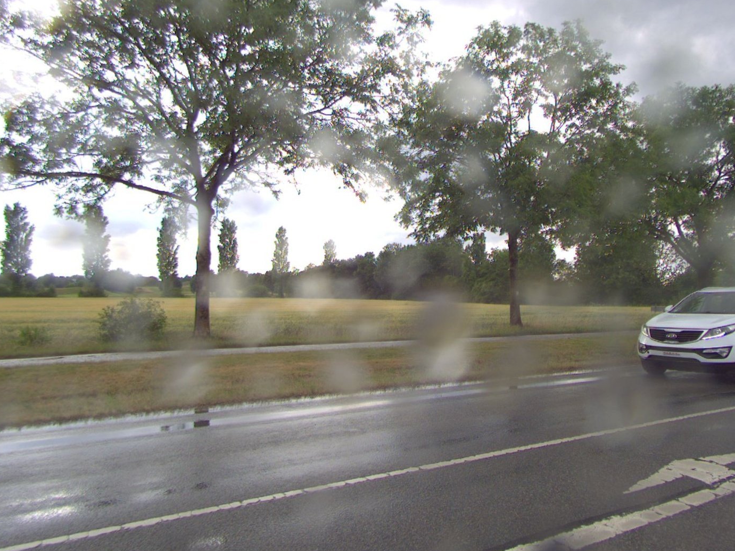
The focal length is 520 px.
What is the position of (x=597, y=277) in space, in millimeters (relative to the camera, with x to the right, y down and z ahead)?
(34618, 258, 79150)

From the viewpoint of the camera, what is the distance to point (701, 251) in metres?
28.8

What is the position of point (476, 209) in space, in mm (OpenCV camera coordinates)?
(3882, -2257, 18751)

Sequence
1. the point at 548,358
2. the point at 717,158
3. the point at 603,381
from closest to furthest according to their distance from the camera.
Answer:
the point at 603,381 → the point at 548,358 → the point at 717,158

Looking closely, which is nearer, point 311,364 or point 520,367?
point 520,367

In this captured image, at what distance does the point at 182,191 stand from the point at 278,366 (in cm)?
1119

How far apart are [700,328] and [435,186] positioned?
14.3 m

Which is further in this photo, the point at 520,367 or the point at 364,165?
the point at 364,165

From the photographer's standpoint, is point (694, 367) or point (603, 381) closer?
point (603, 381)

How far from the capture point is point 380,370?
10.2 metres

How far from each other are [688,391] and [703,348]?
2.80ft

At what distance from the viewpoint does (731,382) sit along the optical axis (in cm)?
879

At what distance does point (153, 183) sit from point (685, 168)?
27.8 meters

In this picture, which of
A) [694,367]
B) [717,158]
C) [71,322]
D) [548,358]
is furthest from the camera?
[717,158]

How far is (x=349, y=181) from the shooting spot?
15220 millimetres

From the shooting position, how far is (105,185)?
16.9m

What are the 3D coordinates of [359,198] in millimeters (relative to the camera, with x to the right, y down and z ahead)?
(-236, -2179, 15440)

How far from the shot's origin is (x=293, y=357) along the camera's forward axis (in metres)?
11.4

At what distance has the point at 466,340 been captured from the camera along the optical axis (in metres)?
15.2

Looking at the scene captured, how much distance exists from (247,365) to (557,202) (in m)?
11.5

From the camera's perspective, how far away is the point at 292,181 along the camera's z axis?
39.7 ft

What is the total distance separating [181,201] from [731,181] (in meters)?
26.3

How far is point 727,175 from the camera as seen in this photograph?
27380mm
